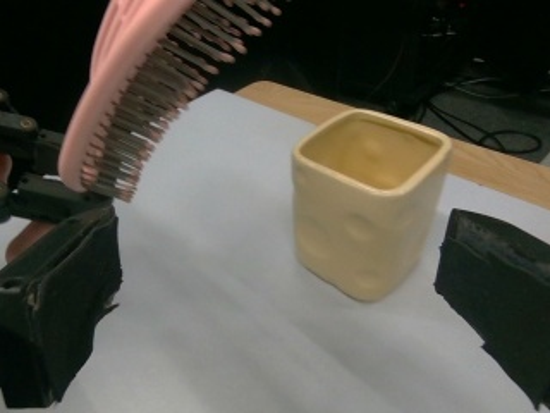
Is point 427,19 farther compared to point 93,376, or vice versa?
point 427,19

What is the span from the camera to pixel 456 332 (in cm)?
26.8

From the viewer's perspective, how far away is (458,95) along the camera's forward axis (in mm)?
1810

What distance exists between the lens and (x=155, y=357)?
26.3 centimetres

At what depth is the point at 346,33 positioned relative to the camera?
1.507m

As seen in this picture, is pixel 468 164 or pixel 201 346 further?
pixel 468 164

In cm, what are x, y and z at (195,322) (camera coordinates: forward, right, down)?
(28.2, -6.2, 8.9)

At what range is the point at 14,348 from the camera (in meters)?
0.057

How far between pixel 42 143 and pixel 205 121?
36.3cm

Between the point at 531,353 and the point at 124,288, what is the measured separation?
299mm

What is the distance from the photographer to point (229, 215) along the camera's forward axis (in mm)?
369

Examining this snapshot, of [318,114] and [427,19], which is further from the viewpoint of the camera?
[427,19]

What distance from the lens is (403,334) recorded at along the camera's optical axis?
269 mm

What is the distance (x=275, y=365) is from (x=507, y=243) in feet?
0.689

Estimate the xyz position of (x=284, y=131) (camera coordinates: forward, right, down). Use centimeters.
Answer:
(48.1, 1.1, -9.6)

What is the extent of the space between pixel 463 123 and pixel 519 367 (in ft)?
5.769

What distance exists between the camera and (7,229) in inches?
14.58

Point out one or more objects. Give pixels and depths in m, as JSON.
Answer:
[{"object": "yellow square cup", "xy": [370, 197], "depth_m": 0.216}]
